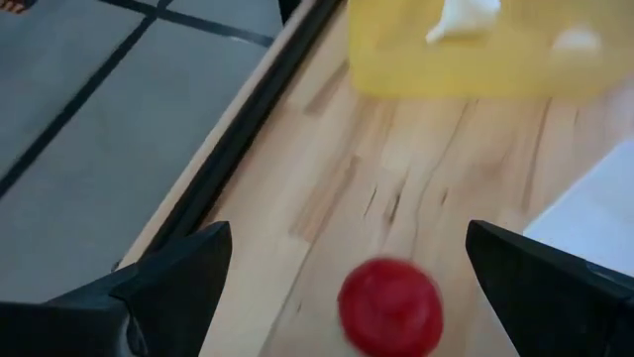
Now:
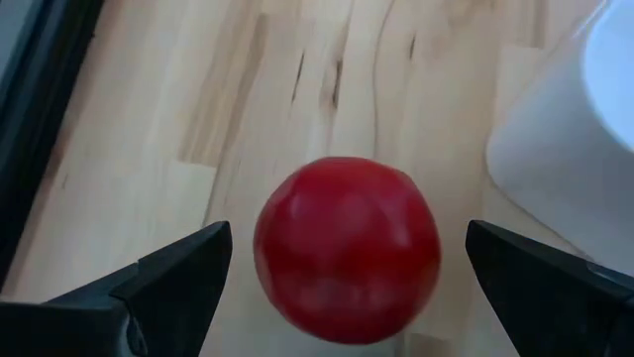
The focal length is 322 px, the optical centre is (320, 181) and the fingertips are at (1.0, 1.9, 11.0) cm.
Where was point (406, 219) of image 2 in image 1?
[427, 302]
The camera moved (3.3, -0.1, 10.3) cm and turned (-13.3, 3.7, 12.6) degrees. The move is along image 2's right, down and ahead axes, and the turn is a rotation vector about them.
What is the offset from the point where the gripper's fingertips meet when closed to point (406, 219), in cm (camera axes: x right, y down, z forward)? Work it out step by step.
Match in image 1: (427, 302)
Lens distortion: small, but the shift is too small to rely on once the turn is undone
Depth by eye ~ 10.0 cm
Right of the camera = (x - centre x) * depth / focal length = (406 - 320) * 10.0 / 322 = 2.7 cm
Down from the camera = (y - centre y) * depth / focal length = (219 - 181) * 10.0 / 322 = 1.2 cm
From the fingertips = (right, down, depth) - fingertips = (2.7, 1.2, 10.0) - (1.0, 1.9, 11.0) = (1.7, -0.7, -1.0) cm
Between the fingers? maybe
